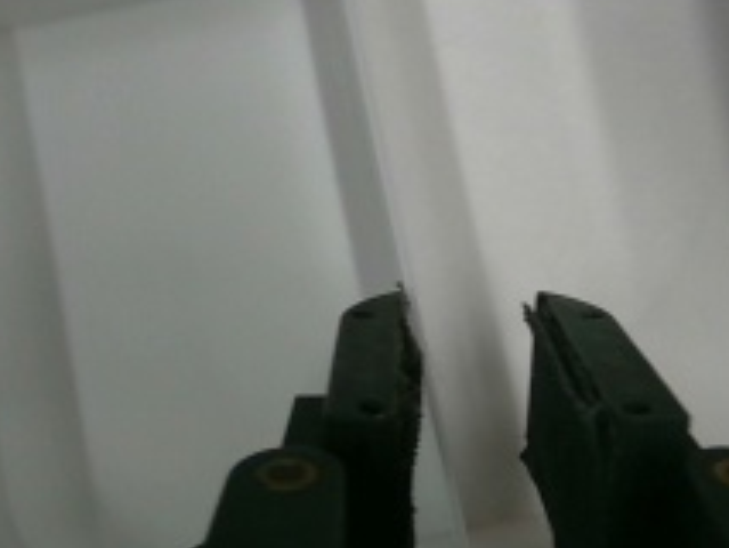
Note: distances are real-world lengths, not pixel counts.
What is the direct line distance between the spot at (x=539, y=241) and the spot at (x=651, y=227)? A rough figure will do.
Close to 2 cm.
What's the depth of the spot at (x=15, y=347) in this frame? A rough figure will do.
Depth: 13 cm.
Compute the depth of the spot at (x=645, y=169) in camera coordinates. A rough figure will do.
Depth: 13 cm.
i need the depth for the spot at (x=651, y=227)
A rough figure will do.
About 13 cm.
